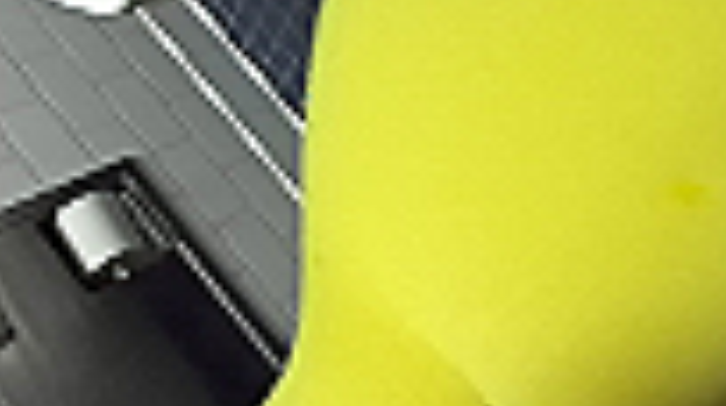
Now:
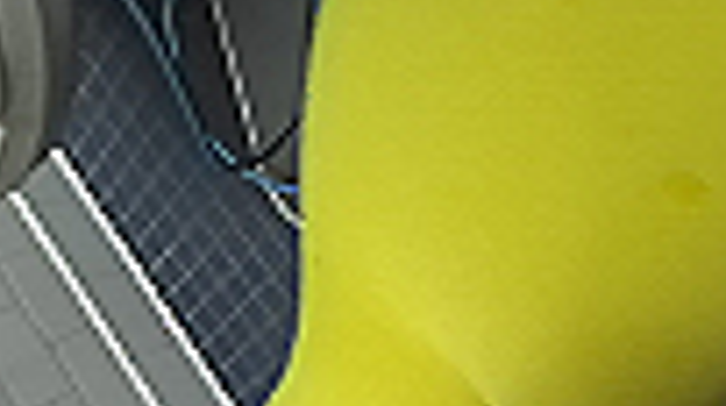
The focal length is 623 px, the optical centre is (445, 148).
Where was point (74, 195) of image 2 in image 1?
[217, 41]
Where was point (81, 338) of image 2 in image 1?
[248, 165]
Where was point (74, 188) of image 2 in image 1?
[218, 39]
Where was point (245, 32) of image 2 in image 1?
out of view
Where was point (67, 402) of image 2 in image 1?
[246, 216]
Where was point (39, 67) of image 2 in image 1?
out of view
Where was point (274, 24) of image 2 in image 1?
out of view
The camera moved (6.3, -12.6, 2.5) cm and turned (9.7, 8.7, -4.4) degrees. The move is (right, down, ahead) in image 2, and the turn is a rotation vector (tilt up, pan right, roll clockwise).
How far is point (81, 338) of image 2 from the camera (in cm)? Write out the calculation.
In image 1: (248, 165)
Lens distortion: small
Corrected for the turn = (248, 165) rotated by (-9.7, -8.7, 4.4) degrees = (128, 256)
Parallax in y = 256 - 338 = -82 px
Pixels from centre = 256 - 148 = 108 px
Depth = (focal length * move down - pixels from centre * move ahead) / parallax = (623 * (-12.6) - 108 * 2.5) / (-82) = (-7849.8 - 270) / (-82) = -8119.8 / (-82) = 99.0 cm
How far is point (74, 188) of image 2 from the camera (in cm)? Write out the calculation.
In image 1: (218, 39)
Lens distortion: small
Corrected for the turn = (218, 39) rotated by (-9.7, -8.7, 4.4) degrees = (115, 120)
Parallax in y = 120 - 188 = -68 px
Pixels from centre = 120 - 148 = -28 px
Depth = (focal length * move down - pixels from centre * move ahead) / parallax = (623 * (-12.6) - (-28) * 2.5) / (-68) = (-7849.8 - (-70)) / (-68) = -7779.8 / (-68) = 114.4 cm
